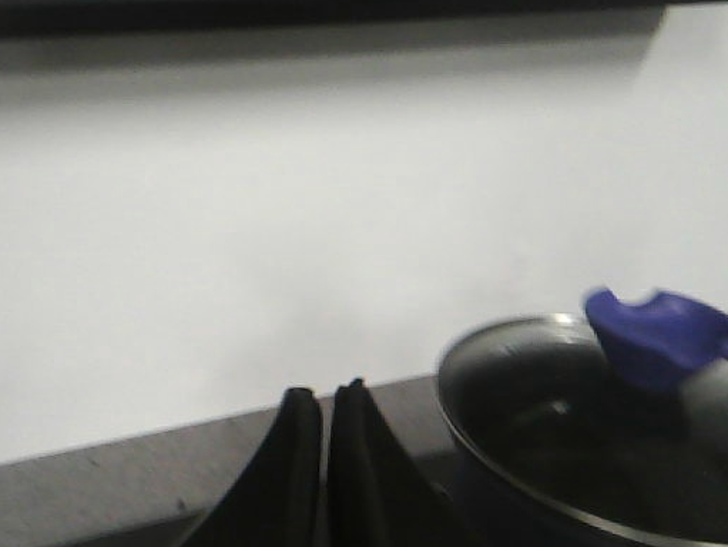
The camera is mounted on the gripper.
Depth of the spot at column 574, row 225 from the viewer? 59.2 cm
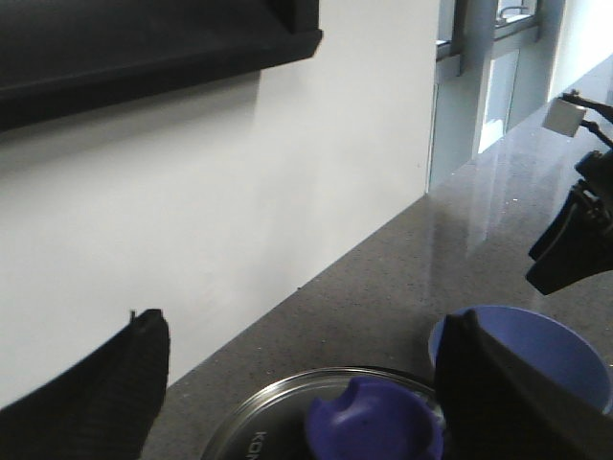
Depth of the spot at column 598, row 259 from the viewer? 35.0 cm
